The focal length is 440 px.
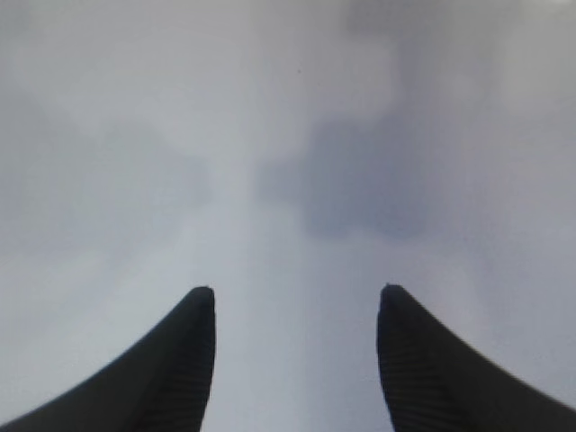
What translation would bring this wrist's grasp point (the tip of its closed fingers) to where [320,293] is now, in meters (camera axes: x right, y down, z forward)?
(0.015, 0.017, 0.114)

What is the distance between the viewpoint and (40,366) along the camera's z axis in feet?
0.73

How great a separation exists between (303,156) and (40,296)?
0.495ft

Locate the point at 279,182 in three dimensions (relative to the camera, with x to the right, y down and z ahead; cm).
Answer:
(-0.5, -1.0, 23.5)

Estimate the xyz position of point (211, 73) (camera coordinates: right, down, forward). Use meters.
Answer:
(-0.040, -0.067, 0.234)

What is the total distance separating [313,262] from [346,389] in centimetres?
6.8

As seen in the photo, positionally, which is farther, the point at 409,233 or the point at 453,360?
the point at 409,233

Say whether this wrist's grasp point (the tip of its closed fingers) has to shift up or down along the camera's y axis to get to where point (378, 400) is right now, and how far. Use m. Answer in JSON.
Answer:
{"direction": "down", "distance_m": 0.073}

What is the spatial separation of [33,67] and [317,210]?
16.2 centimetres

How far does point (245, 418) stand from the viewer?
228 mm

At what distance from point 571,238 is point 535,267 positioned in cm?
2.7

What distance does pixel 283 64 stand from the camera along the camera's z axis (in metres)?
0.24

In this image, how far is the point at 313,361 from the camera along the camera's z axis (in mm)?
232

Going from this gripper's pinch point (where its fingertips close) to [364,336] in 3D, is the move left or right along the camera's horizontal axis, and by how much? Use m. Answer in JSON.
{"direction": "right", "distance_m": 0.038}

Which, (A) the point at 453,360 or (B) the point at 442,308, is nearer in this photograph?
(A) the point at 453,360

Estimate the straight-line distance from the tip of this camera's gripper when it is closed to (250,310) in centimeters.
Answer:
11.5

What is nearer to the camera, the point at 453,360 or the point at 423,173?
the point at 453,360

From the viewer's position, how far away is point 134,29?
232 mm

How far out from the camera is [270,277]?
23.2 centimetres

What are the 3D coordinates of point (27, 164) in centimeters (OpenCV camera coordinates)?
(-13.1, -1.9, 22.5)

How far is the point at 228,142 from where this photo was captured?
23.3cm

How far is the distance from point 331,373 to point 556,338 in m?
0.12

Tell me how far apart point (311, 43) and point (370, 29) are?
0.109 ft

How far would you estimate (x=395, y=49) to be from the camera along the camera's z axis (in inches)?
9.55

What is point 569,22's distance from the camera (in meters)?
0.25
